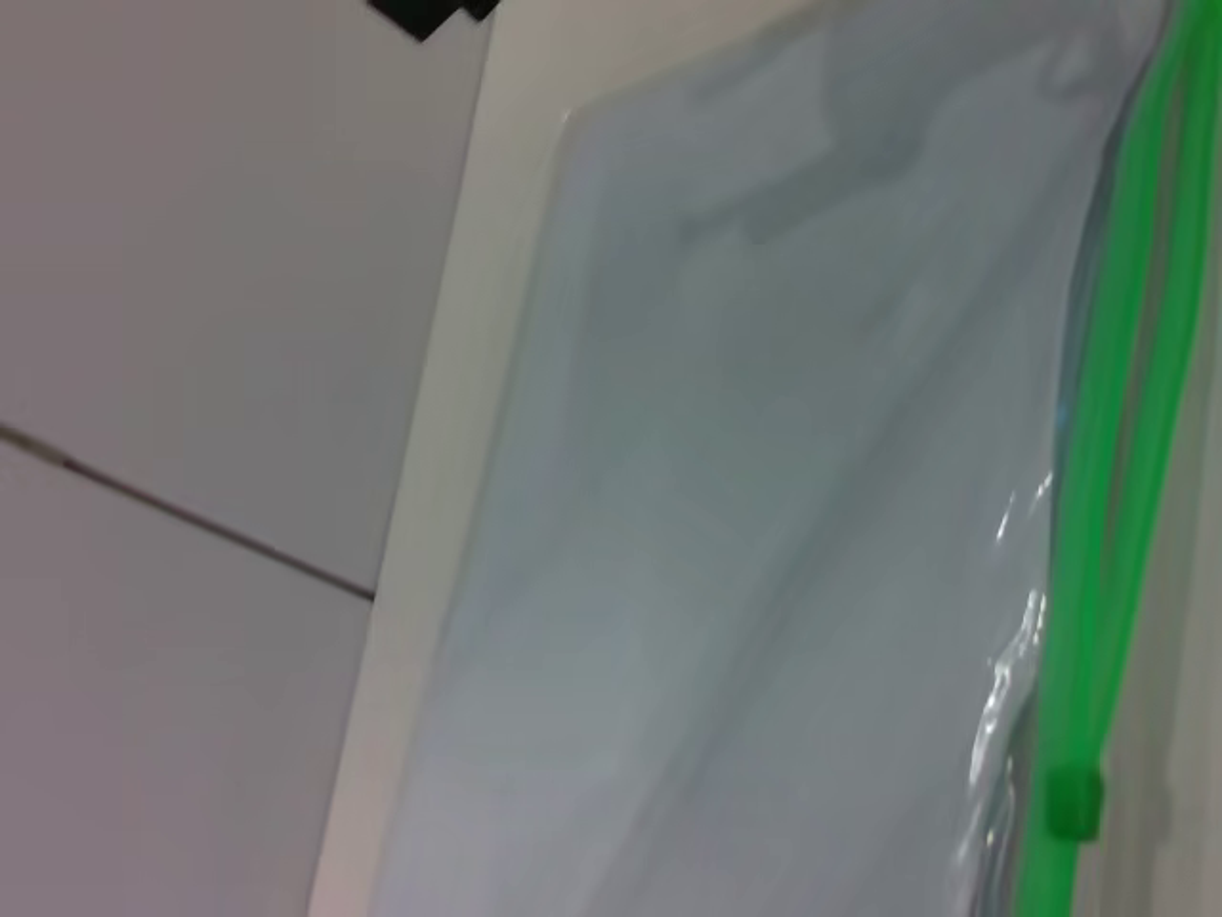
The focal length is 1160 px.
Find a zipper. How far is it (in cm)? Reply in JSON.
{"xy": [1098, 518], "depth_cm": 24.5}
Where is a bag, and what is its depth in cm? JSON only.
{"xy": [764, 497], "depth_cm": 31.1}
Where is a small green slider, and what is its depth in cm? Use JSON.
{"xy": [1074, 805], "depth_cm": 22.4}
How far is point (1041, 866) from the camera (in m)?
0.222
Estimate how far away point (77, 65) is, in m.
0.372
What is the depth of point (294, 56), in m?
0.450
